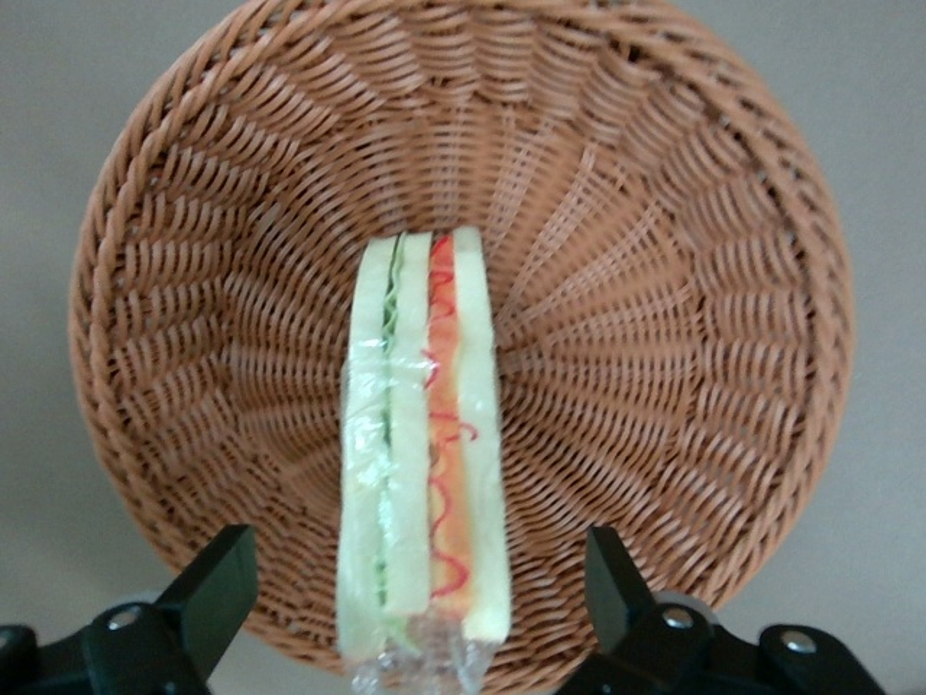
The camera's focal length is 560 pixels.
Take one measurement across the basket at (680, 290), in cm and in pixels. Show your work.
Real size ≈ 29.3 cm
Edges: (70, 347), (851, 347)
Size in the image = 851 − 70 = 781 px
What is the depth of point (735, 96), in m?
0.183
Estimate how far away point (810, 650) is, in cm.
9.3
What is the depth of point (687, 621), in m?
0.102
